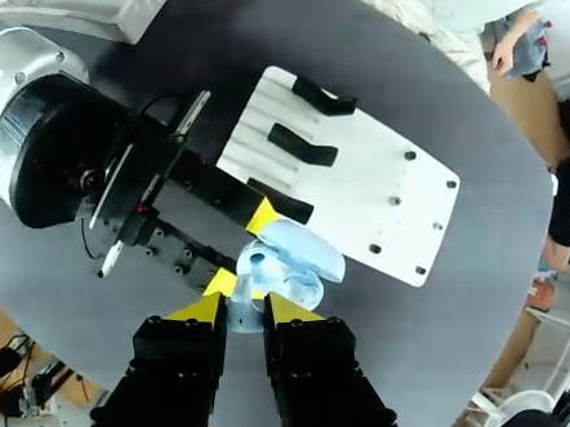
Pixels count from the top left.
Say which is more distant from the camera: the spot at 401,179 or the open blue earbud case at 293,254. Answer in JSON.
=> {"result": "spot at 401,179"}
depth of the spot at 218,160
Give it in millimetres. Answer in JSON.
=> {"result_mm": 272}
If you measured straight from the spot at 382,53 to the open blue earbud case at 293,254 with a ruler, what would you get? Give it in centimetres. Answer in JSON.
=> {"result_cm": 32.0}
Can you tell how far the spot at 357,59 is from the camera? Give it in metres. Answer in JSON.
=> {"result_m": 0.302}
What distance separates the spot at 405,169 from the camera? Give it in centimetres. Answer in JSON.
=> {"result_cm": 31.0}
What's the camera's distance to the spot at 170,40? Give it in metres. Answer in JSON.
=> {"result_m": 0.262}
